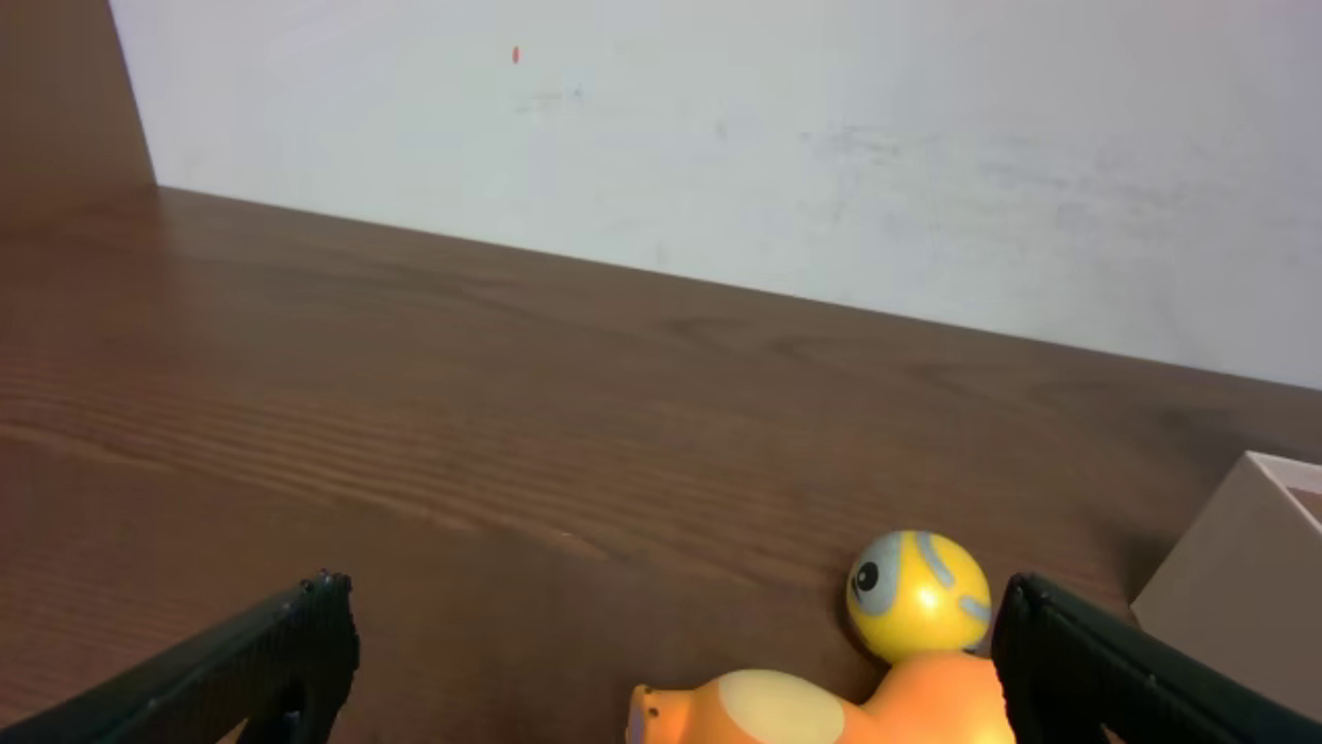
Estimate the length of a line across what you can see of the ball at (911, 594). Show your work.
Actual size: about 5.6 cm
Opposite edges: (847, 605), (986, 582)
Apparent size = sqrt((986 - 847)^2 + (605 - 582)^2) = 141 px
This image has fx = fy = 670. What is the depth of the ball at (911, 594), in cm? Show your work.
Depth = focal length * actual size / apparent size = 670 * 5.6 / 141 = 26.6 cm
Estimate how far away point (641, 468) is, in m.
0.386
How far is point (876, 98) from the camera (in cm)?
52.2
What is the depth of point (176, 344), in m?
0.431
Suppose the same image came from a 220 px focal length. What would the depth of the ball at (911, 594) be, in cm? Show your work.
Depth = focal length * actual size / apparent size = 220 * 5.6 / 141 = 8.7 cm
